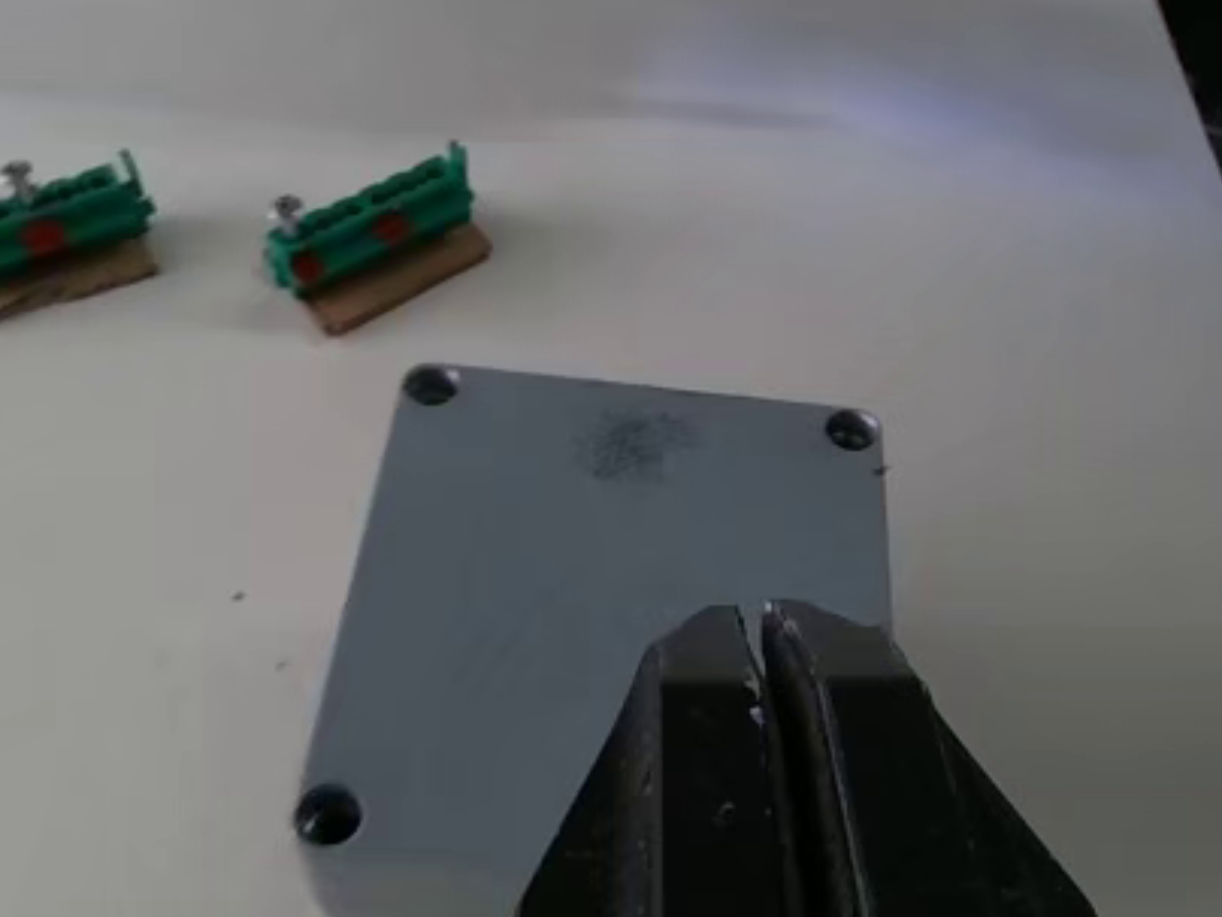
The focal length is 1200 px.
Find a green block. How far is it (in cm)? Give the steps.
Pixel: (331, 243)
Edge pixels: (274, 271), (468, 179)
Span in the image = √((468 − 274)² + (271 − 179)²) = 215 px
Physical span ≈ 4.7 cm
Depth = focal length × physical span ÷ span in the image = 1200 × 4.7 ÷ 215 = 26.2 cm
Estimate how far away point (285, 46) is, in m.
0.307
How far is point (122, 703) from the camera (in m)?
0.203
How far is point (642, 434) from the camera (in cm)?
17.3
